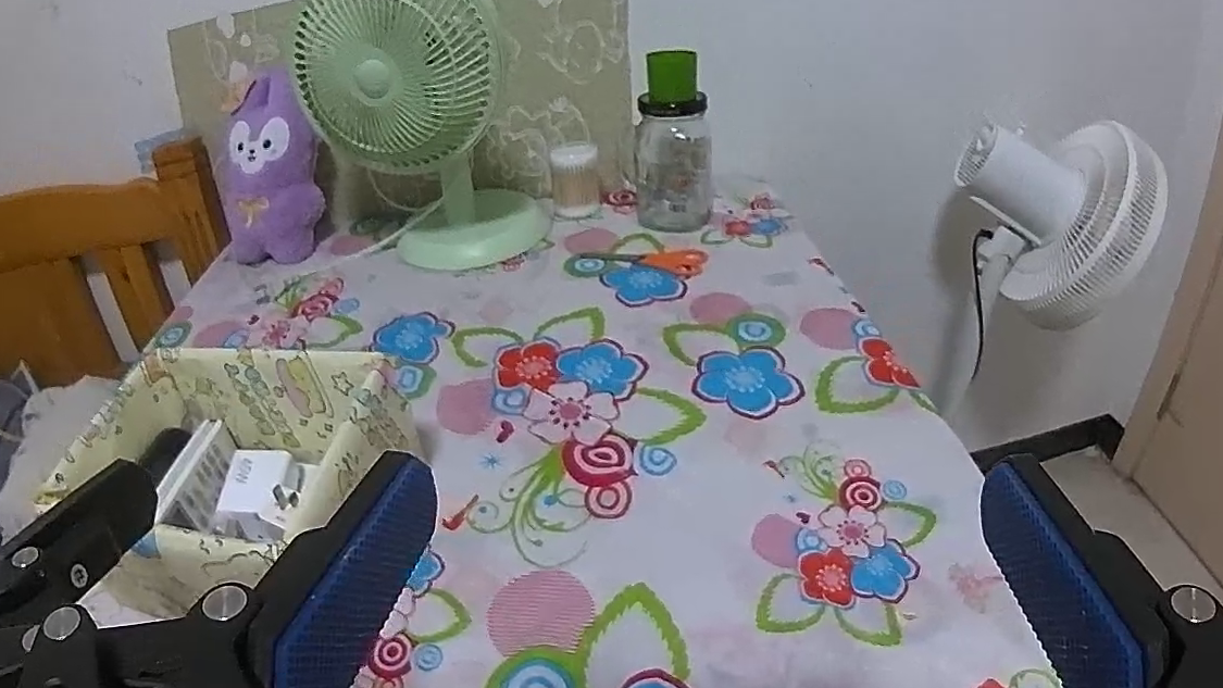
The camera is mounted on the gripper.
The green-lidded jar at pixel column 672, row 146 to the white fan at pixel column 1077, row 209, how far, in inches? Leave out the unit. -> 19.7
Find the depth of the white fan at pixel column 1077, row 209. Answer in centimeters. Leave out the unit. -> 73.5
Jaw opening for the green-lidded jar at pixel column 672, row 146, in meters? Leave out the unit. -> 0.075
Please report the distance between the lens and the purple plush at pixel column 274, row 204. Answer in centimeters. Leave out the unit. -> 62.9
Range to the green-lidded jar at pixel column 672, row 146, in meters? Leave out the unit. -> 0.672
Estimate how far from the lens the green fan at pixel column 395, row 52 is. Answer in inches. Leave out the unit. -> 19.7
